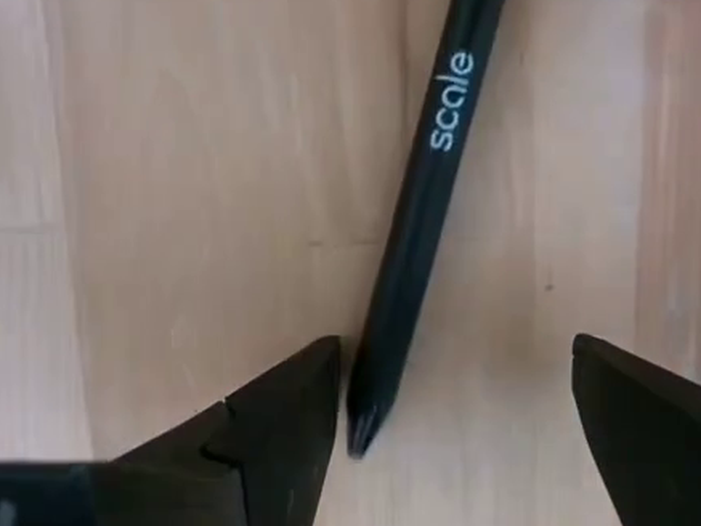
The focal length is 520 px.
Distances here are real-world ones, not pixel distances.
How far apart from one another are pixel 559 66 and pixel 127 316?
0.092 meters

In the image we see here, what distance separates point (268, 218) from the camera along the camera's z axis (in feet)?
0.318

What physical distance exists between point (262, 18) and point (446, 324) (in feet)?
0.212

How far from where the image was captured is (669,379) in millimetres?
78

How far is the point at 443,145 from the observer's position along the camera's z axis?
0.090 meters

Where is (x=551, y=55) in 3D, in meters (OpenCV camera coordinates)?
(0.037, -0.039, 0.093)

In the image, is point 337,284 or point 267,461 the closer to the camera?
point 267,461

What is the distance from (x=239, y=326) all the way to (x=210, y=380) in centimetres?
1.2

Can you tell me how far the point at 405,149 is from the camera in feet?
0.310

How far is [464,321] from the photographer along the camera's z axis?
10.0cm

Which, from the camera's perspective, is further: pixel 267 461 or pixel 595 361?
pixel 595 361

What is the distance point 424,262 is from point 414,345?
1.7cm

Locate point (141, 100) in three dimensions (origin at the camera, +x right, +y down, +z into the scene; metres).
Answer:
(-0.036, -0.028, 0.094)

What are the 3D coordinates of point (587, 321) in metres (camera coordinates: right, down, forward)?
(0.048, 0.012, 0.101)

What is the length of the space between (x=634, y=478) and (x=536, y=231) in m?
0.046

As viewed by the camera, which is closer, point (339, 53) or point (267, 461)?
point (267, 461)

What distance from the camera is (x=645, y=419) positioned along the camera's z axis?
7.4cm

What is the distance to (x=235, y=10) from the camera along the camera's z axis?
0.092 metres

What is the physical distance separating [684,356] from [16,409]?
13.0 centimetres

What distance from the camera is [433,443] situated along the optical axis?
104 millimetres

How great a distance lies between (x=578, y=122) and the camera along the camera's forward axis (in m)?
0.095
